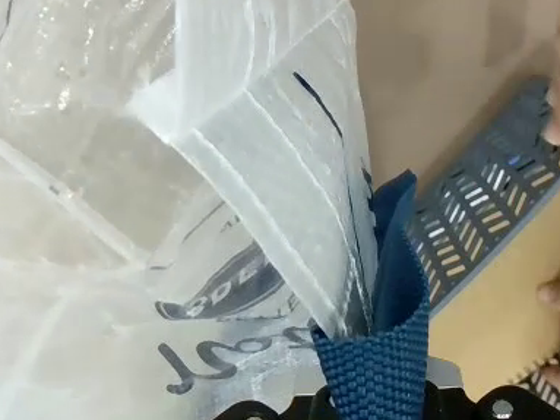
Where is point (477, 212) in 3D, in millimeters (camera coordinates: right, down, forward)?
(106, 2, 274)

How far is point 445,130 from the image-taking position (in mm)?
361

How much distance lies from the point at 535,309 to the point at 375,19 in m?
0.265

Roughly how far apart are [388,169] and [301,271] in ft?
0.954

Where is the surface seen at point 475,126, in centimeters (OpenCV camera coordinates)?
(13.8, -6.0, 35.8)

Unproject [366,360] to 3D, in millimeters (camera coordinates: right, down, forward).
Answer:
(15, 27, 93)

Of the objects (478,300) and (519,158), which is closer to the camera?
(519,158)

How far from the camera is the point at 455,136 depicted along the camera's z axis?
36.2 centimetres

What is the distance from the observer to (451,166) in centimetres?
36.0

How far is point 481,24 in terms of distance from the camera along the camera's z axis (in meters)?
0.333

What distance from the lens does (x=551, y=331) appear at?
40.6cm

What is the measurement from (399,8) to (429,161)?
110 millimetres

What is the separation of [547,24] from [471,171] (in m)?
0.127

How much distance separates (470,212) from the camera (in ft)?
0.927

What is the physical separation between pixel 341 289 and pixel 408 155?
28.1cm

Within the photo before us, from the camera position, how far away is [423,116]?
359 mm

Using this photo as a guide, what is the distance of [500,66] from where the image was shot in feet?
1.119

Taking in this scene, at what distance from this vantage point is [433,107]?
14.02 inches

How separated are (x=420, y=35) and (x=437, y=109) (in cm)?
5.3
